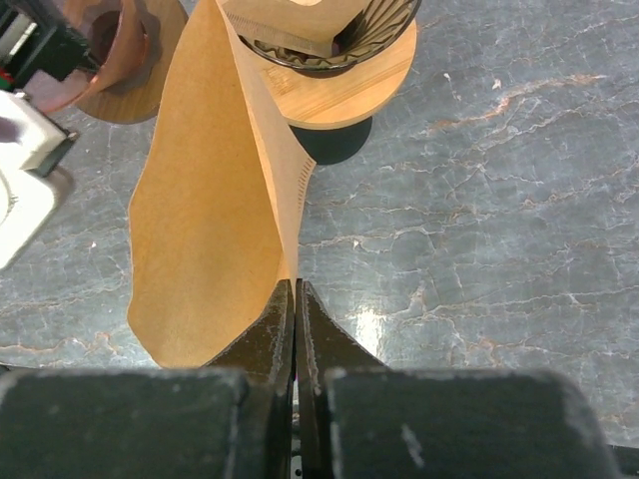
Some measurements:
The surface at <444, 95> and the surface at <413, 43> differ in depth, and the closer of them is the surface at <413, 43>.
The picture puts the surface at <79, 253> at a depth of 16.1 in.
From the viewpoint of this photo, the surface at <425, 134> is 16.3 in away.
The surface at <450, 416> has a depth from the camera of 1.3 in.
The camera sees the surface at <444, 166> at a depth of 16.1 in.
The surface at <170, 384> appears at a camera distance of 1.3 in.
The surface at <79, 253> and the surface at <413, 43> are 13.9 in apart.
